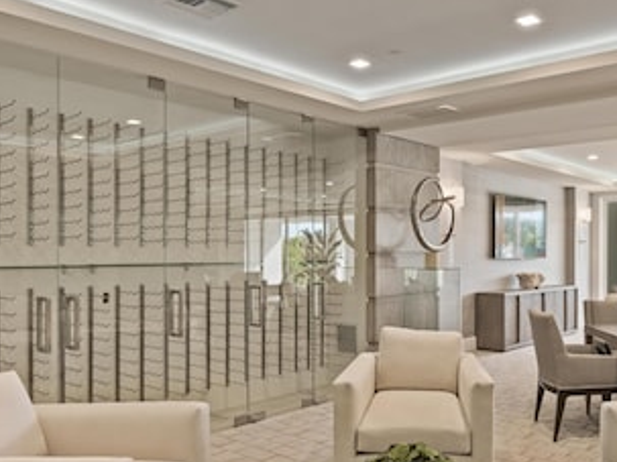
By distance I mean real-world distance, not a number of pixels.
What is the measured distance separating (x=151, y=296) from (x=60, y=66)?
5.43 ft

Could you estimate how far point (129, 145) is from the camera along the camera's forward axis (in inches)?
191

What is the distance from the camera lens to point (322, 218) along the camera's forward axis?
6101 millimetres

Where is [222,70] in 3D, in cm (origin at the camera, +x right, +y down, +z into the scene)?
(-56, -111, 465)

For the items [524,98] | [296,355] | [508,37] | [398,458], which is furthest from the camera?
[296,355]

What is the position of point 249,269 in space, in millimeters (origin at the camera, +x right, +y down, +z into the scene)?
(-458, 327, 5470)

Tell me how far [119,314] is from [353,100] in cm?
255

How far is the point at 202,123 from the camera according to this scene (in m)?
5.20

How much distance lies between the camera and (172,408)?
2933mm

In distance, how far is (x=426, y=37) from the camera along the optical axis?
418cm

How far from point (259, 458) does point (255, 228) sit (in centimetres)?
201

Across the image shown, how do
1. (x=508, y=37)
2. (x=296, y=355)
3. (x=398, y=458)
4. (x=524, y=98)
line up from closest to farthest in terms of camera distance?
(x=398, y=458) < (x=508, y=37) < (x=524, y=98) < (x=296, y=355)

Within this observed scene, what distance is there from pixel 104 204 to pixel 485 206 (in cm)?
538

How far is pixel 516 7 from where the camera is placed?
140 inches

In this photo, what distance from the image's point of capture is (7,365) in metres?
4.26

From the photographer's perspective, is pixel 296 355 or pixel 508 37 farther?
pixel 296 355

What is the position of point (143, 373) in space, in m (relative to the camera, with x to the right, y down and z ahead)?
(-1.15, 1.03, 4.85)

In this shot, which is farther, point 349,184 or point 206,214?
point 349,184

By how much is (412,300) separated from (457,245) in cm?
169

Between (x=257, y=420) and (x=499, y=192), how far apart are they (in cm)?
520

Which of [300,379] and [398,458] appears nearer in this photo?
[398,458]

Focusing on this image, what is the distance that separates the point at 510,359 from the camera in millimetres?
7410

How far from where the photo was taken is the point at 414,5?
366 centimetres
